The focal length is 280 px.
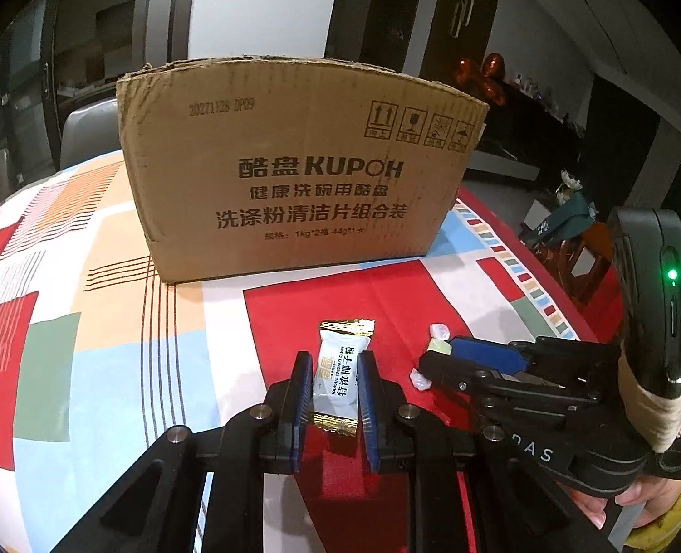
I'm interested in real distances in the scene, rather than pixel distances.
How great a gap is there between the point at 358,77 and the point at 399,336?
0.166 metres

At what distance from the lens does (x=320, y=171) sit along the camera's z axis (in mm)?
157

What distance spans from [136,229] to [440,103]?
283mm

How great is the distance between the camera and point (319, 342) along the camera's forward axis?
6.95 inches

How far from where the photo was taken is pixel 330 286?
211 mm

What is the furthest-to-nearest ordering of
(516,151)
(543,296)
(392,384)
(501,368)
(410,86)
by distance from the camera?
(516,151) → (543,296) → (501,368) → (410,86) → (392,384)

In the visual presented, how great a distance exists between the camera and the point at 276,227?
178 millimetres

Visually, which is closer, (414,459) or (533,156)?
(414,459)

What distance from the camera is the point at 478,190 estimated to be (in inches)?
91.81

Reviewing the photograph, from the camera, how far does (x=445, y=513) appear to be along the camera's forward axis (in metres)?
0.039

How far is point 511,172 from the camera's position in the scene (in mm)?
2487

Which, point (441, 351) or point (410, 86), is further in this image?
point (441, 351)

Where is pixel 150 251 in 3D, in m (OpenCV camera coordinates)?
(-0.127, -0.018, 0.155)

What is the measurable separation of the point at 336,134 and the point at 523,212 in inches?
112.08

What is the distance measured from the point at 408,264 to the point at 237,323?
0.154m

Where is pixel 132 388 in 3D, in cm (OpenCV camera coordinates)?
(-12.7, 6.7, 12.6)

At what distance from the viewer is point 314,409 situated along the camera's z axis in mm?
110
